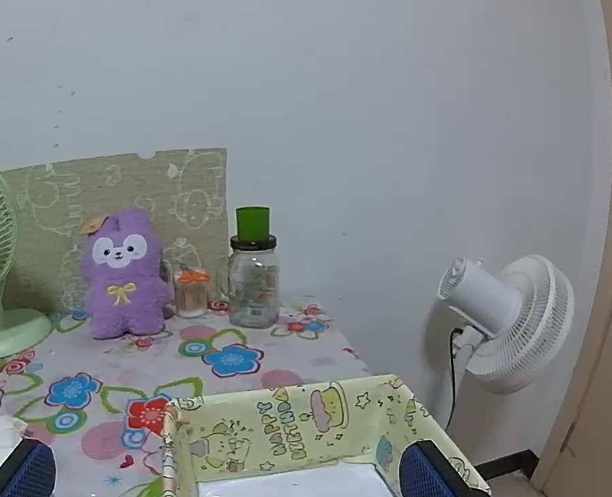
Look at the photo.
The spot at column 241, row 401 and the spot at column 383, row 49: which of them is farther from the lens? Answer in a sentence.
Comparing the spot at column 241, row 401 with the spot at column 383, row 49, the object at greater depth is the spot at column 383, row 49.
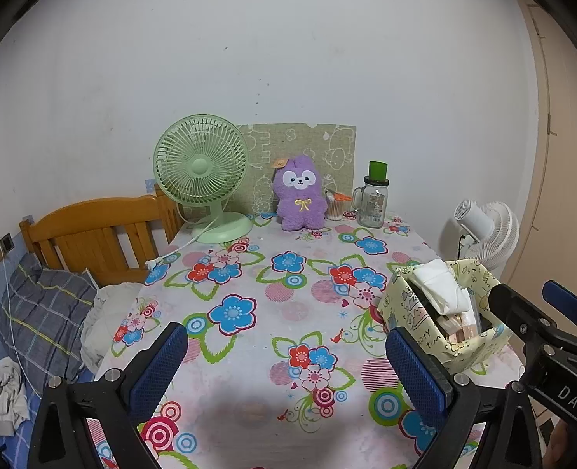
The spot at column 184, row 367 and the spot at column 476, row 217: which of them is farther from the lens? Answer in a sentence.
Comparing the spot at column 184, row 367 with the spot at column 476, row 217, the object at greater depth is the spot at column 476, row 217.
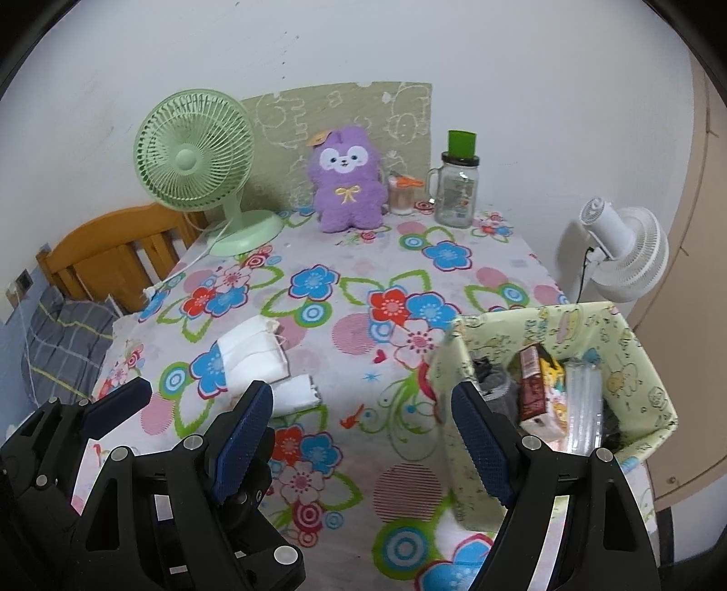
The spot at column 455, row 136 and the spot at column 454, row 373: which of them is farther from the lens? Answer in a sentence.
Comparing the spot at column 455, row 136 with the spot at column 454, row 373, the object at greater depth is the spot at column 455, row 136.
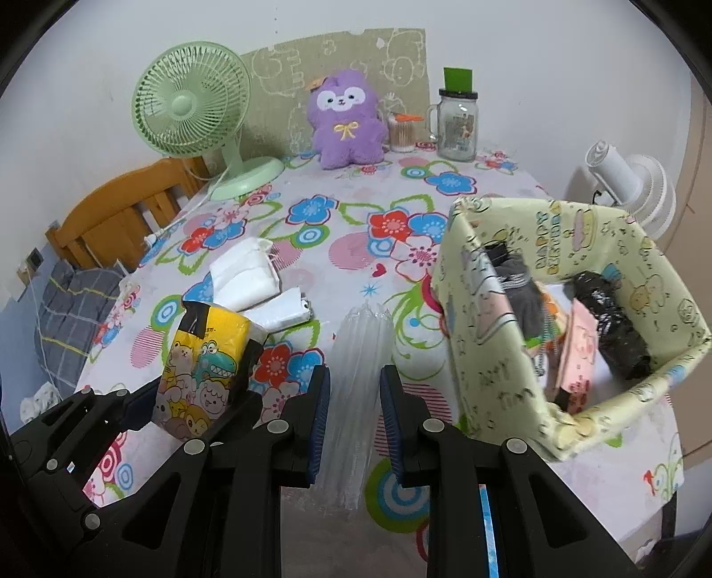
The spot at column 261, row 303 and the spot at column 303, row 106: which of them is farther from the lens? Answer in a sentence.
Comparing the spot at column 261, row 303 with the spot at column 303, row 106, the object at greater depth is the spot at column 303, row 106.
